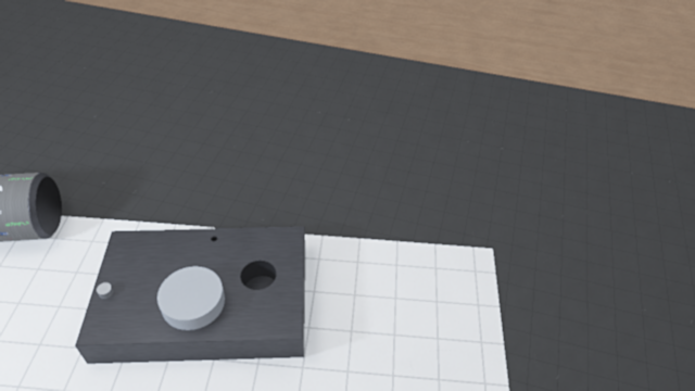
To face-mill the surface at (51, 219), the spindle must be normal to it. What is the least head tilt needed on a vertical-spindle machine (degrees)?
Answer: 90
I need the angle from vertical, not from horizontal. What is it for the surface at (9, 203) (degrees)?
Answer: 53
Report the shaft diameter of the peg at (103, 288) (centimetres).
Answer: 1.2
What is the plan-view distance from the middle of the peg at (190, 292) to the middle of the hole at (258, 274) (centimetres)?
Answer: 6.0
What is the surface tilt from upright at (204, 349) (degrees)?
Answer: 0
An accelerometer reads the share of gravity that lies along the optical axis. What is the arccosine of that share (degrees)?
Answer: 43
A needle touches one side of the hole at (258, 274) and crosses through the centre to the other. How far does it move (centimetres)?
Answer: 3.2
